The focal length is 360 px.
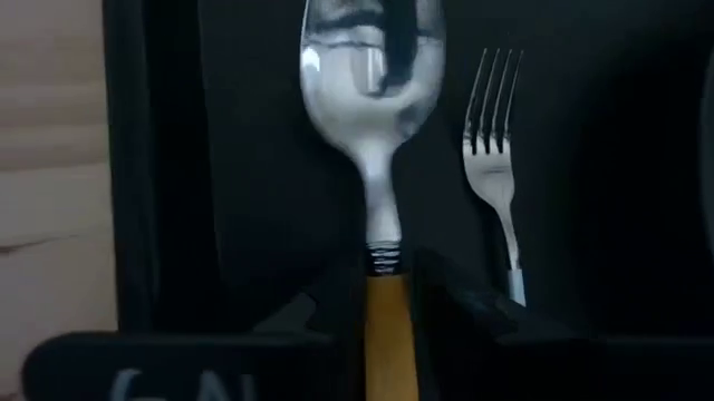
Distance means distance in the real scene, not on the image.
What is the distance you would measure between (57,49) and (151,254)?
76 millimetres

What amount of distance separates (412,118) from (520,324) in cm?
6.7

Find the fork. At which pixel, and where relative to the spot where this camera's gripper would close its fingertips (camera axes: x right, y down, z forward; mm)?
(497, 146), offset (46, -42, 36)

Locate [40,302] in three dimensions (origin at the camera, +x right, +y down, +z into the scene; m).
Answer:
(-0.095, 0.029, 0.107)

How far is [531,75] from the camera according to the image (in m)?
0.160

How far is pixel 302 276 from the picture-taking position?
12.3 cm

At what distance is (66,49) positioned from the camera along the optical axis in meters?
0.116

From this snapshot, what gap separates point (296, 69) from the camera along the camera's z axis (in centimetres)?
13.1

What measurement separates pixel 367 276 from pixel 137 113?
81 mm

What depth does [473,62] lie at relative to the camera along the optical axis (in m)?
0.153

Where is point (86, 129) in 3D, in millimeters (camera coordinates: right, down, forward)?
(-87, -24, 114)

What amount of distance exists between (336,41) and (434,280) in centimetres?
7.4

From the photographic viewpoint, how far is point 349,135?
0.107 metres

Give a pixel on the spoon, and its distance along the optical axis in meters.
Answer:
(370, 78), 0.107 meters

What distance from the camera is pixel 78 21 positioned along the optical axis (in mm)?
118

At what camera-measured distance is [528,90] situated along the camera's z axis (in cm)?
15.9

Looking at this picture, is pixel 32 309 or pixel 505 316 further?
pixel 32 309

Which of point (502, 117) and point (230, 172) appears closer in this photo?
point (230, 172)

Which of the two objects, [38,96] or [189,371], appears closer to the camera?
[189,371]
